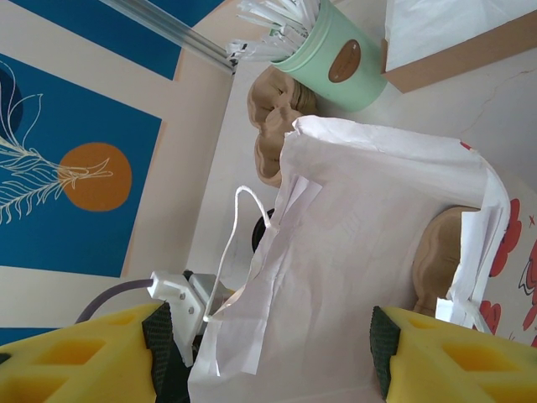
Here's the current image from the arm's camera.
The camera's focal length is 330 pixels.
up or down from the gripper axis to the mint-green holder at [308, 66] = up
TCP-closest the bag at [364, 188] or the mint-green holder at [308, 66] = bag
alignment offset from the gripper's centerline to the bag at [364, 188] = 76 mm right, 38 mm down
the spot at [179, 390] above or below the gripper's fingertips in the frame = below
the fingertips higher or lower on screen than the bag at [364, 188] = lower
